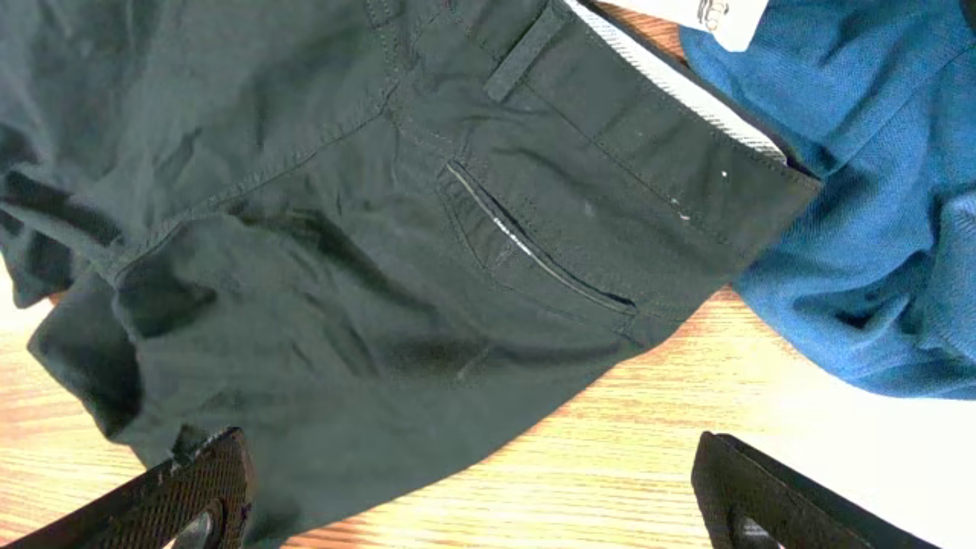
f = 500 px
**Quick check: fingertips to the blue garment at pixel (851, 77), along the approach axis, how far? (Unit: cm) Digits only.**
13.1

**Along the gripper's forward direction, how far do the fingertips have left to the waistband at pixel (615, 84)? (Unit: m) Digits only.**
0.165

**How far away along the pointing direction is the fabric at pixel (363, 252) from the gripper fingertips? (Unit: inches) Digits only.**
8.1

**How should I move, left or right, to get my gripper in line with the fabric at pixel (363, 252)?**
left

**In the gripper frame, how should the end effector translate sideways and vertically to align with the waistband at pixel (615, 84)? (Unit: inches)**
2.3 to the right, 2.2 up

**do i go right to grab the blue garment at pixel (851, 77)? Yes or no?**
Yes.

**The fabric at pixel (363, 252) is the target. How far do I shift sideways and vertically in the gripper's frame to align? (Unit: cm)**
7.4 to the left, 4.2 down

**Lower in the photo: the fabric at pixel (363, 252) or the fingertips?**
The fingertips.

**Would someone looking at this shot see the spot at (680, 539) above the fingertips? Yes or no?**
No.

